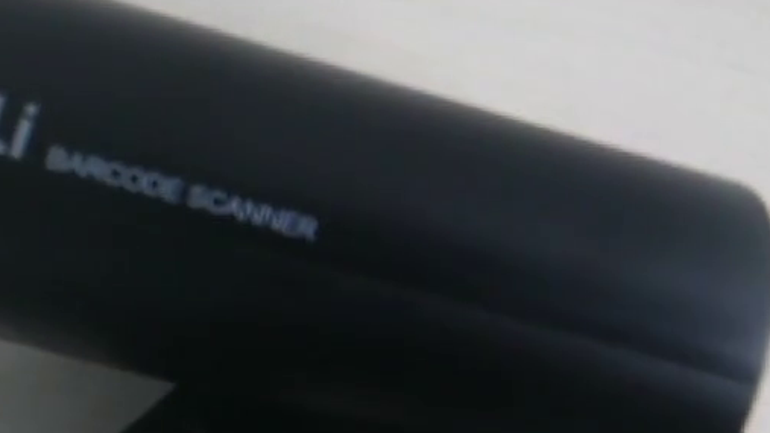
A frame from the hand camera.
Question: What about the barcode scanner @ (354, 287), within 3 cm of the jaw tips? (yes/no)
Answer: no

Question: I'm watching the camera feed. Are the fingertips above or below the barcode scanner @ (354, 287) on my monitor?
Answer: below

